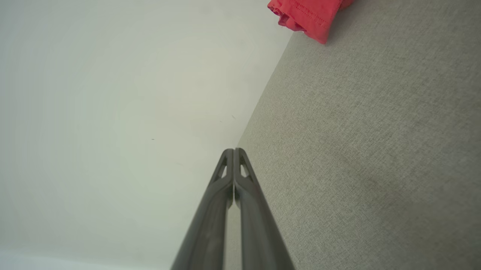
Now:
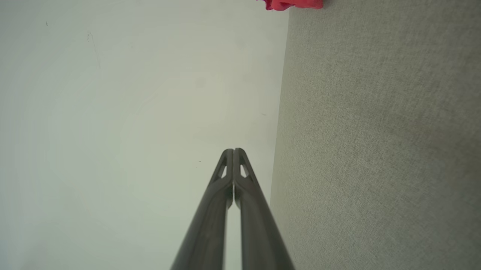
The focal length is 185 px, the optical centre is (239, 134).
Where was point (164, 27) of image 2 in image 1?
out of view
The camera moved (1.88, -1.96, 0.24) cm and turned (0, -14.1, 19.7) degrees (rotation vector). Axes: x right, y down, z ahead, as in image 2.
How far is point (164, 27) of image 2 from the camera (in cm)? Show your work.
In image 1: out of view, so can't triangulate
Depth ≈ 41.6 cm
